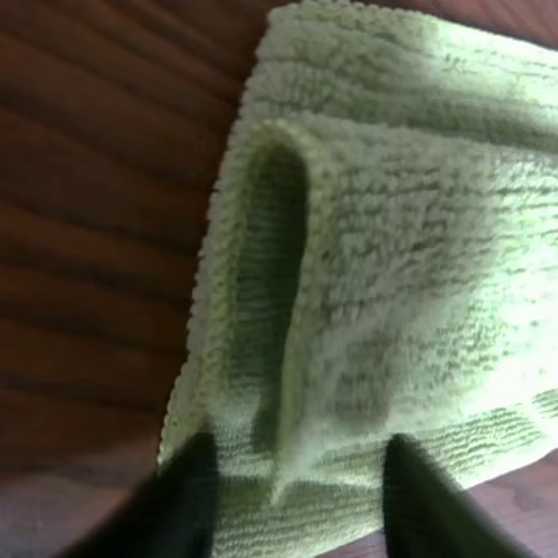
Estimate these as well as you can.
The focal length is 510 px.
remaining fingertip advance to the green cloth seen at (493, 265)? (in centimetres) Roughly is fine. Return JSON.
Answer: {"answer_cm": 2}
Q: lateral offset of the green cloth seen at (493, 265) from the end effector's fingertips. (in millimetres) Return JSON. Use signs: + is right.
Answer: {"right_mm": 39}
